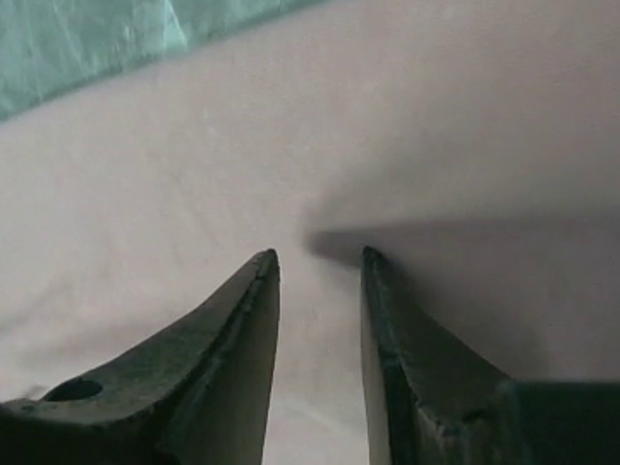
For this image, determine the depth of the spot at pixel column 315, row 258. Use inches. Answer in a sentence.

Measured from the camera, the spot at pixel column 315, row 258 is 6.3 in away.

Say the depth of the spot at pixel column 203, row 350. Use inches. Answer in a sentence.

From the viewpoint of this photo, the spot at pixel column 203, row 350 is 3.7 in away.

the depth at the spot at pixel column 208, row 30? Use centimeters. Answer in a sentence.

In this image, the depth of the spot at pixel column 208, row 30 is roughly 15.5 cm.

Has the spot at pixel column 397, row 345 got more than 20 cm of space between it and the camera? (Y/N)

N

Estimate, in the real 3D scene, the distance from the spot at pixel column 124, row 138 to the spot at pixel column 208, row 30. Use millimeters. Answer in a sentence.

The estimated distance from the spot at pixel column 208, row 30 to the spot at pixel column 124, row 138 is 49 mm.

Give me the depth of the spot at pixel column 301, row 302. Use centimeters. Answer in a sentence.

The spot at pixel column 301, row 302 appears at a camera distance of 16.8 cm.

